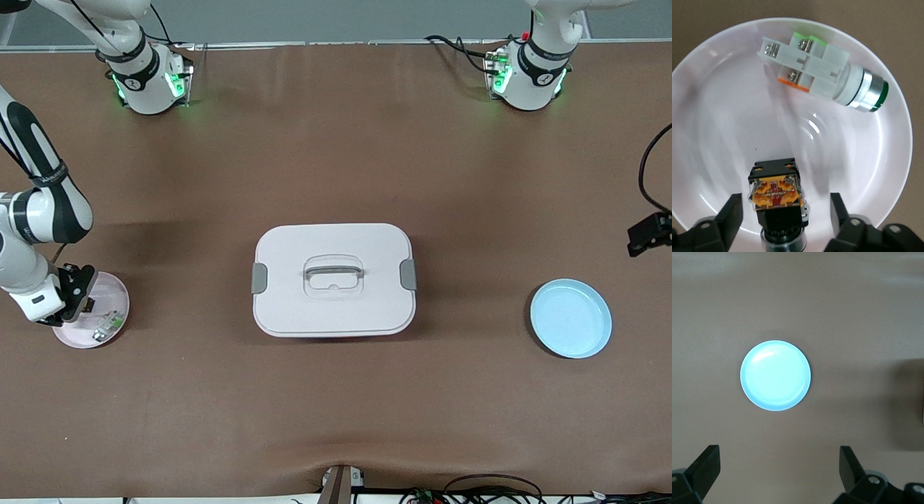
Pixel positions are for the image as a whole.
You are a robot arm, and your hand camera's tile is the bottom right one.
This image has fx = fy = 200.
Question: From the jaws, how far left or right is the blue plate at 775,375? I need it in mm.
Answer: 35 mm left

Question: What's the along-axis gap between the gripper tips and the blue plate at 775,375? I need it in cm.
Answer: 38.8 cm

